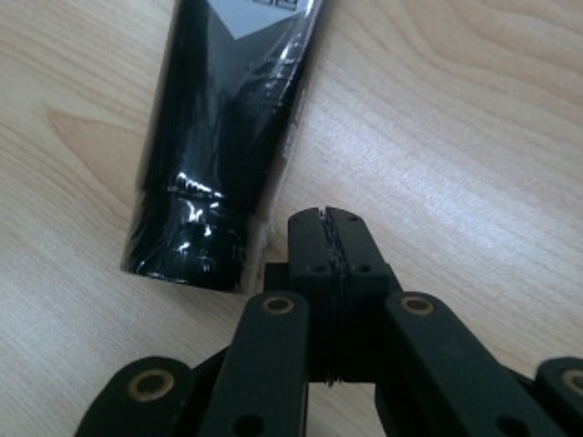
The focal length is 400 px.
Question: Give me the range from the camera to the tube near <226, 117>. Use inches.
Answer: The camera is 4.4 inches from the tube near <226, 117>.

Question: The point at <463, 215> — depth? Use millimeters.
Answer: Roughly 136 millimeters from the viewpoint.

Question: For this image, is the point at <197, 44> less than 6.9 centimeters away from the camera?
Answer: no

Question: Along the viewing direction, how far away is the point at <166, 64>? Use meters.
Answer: The camera is 0.116 meters from the point at <166, 64>.

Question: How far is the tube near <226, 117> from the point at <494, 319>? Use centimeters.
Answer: It's about 11.0 centimeters.

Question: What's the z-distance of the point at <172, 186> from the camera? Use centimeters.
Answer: 10.9 centimeters, roughly.

